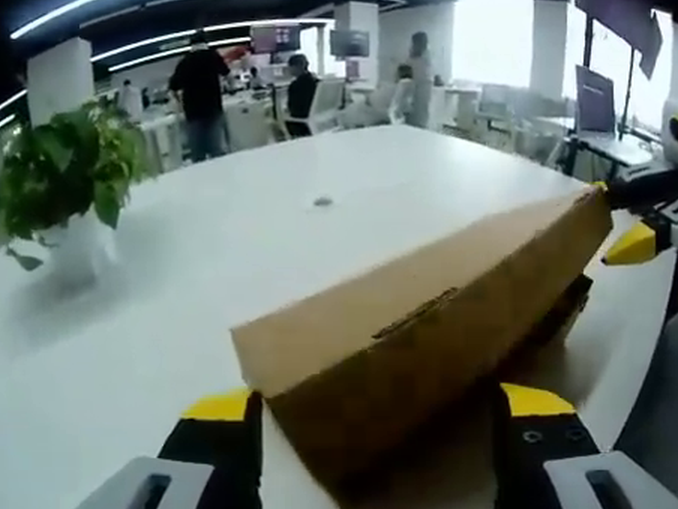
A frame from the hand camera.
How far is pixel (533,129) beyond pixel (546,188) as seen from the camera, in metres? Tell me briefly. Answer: 1.48 m, approximately.
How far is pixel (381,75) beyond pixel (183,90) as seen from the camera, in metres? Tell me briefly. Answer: 3.68 m, approximately.
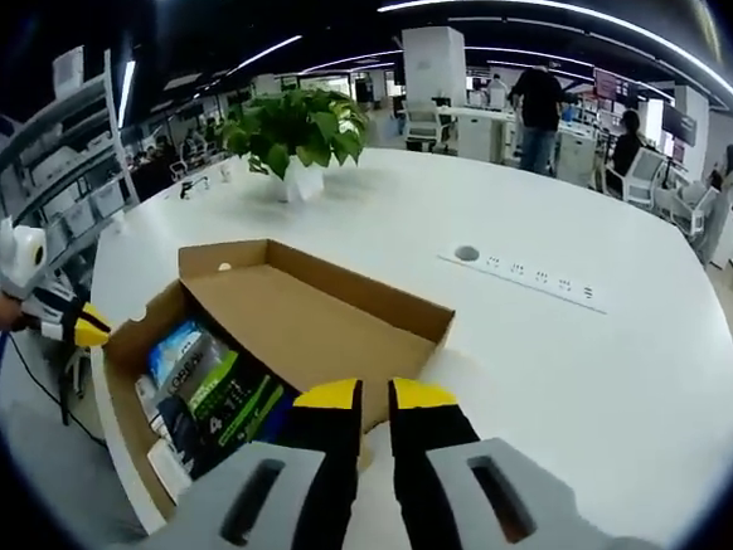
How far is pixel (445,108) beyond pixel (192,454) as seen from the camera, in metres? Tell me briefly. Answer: 2.51 m, approximately.
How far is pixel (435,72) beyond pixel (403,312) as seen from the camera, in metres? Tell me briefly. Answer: 3.68 m, approximately.
